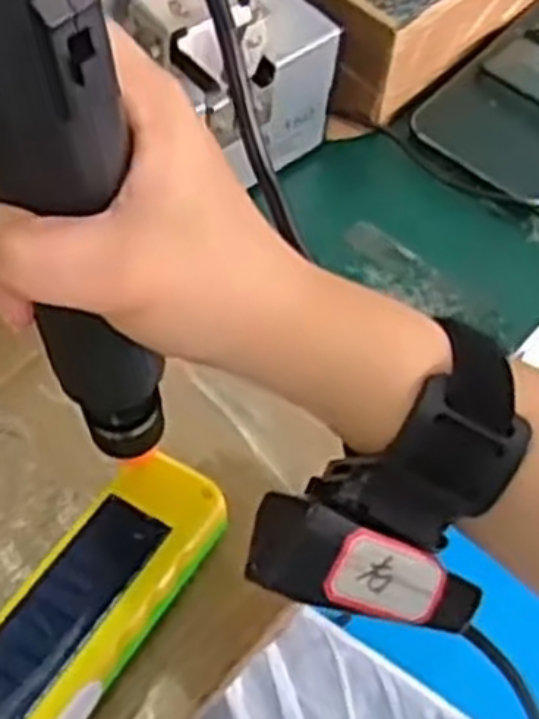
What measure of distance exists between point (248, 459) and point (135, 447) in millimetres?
72

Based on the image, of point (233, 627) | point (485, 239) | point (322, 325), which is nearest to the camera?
point (322, 325)

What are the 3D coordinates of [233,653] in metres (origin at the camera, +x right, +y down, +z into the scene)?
(-0.013, 0.107, 0.403)

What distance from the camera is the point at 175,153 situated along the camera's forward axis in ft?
0.920

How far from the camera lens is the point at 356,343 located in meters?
0.306

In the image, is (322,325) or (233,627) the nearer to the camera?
(322,325)

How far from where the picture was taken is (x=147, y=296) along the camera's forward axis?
274 millimetres

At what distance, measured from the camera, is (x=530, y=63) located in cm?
54.8

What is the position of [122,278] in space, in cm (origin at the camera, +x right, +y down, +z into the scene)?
(-3.7, -2.0, 26.9)

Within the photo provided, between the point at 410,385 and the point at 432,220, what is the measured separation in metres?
0.224

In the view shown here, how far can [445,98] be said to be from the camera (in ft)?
1.765

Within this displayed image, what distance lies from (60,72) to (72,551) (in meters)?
0.203

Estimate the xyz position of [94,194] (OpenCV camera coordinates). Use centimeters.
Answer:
(-4.5, -4.2, 27.0)

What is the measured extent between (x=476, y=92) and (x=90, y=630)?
1.089 ft

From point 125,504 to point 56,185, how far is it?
6.29 inches

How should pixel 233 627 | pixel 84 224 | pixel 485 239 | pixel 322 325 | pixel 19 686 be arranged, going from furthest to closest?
pixel 485 239 → pixel 233 627 → pixel 19 686 → pixel 322 325 → pixel 84 224

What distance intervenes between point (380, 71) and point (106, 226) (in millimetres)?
275

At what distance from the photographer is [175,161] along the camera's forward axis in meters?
0.280

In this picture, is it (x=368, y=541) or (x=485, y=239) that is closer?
(x=368, y=541)

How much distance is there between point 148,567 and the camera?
0.382 metres

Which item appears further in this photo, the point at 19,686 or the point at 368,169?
the point at 368,169

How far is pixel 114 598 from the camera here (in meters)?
0.373

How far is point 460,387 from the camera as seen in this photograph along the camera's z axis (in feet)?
1.030
